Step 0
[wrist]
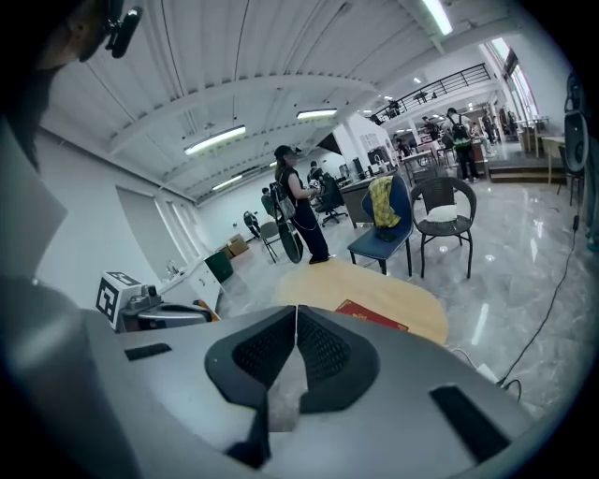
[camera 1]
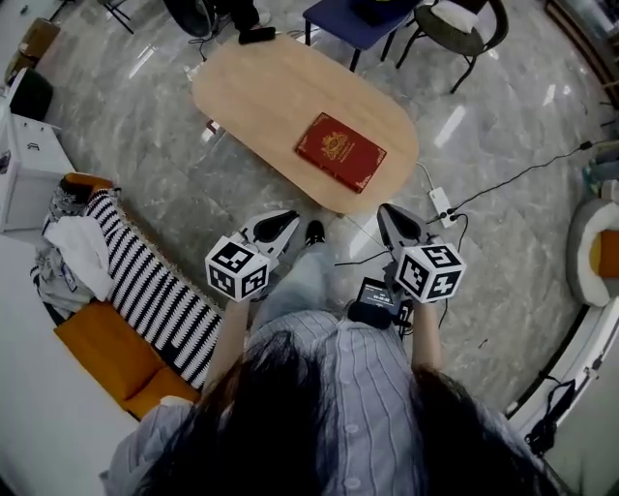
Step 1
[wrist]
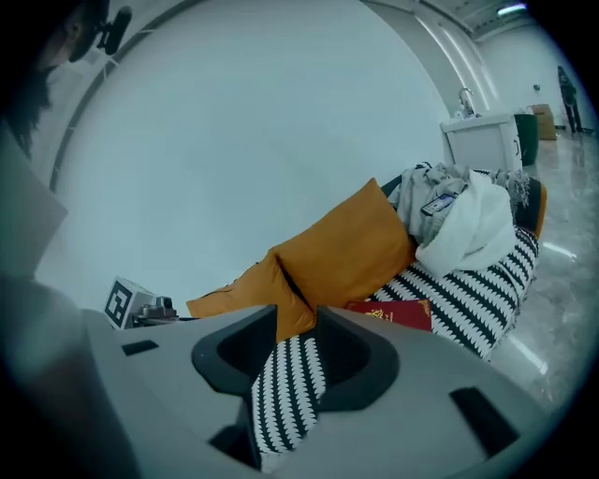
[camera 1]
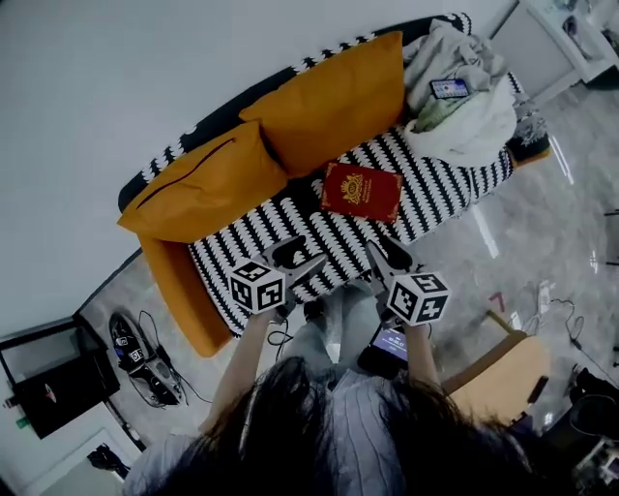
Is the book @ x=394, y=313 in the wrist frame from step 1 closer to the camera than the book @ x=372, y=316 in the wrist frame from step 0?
yep

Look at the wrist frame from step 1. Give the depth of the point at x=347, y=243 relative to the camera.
1.6 feet

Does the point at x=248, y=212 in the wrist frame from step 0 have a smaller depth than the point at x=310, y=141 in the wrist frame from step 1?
nope

